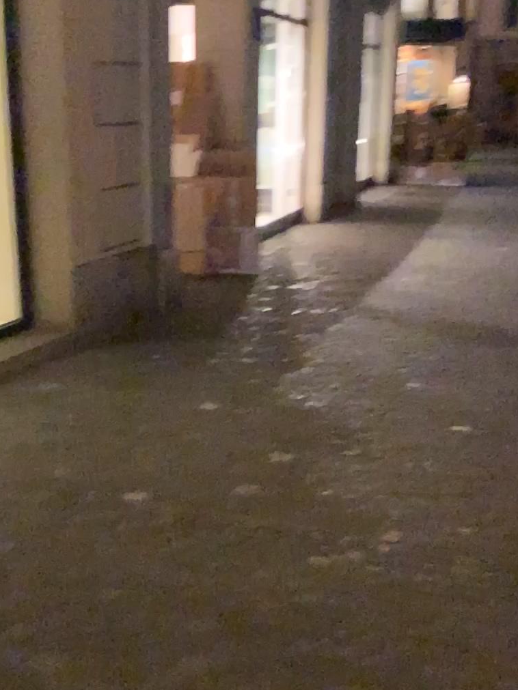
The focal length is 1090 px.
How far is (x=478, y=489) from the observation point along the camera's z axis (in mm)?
4121

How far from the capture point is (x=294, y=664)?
278 centimetres

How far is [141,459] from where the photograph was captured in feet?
14.2

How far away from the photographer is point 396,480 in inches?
165

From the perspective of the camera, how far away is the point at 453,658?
2843mm

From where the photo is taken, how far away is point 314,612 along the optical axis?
3078 millimetres

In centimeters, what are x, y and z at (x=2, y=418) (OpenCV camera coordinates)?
(-113, 32, 476)

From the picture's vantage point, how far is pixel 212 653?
9.25 feet

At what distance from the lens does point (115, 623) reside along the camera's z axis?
2964 mm

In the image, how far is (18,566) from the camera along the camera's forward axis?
3.29m

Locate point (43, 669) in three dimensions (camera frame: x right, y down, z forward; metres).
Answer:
(-0.55, 0.82, 2.70)
